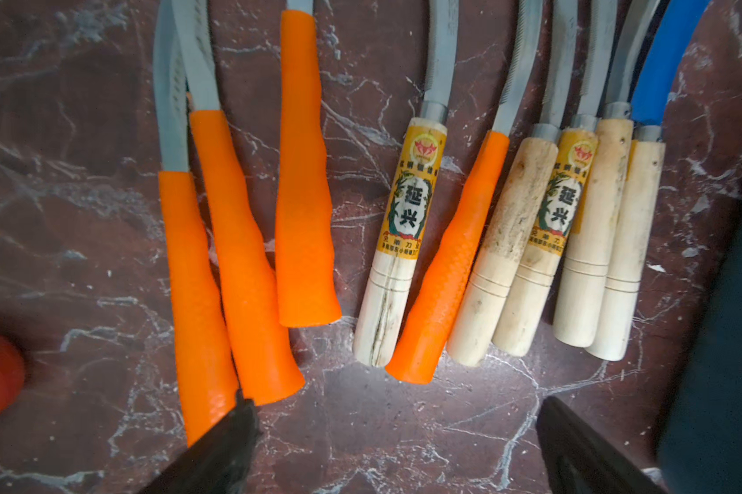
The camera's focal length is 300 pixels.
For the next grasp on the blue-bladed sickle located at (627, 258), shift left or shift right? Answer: right
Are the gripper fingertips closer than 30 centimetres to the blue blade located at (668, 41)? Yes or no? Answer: yes
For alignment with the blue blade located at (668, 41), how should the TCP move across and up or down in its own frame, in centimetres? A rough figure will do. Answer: 16 right and 11 up
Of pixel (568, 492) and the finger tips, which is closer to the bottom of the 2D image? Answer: pixel (568, 492)
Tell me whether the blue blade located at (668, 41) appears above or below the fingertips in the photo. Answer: above
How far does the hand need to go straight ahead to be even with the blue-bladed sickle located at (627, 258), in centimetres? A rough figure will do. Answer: 10
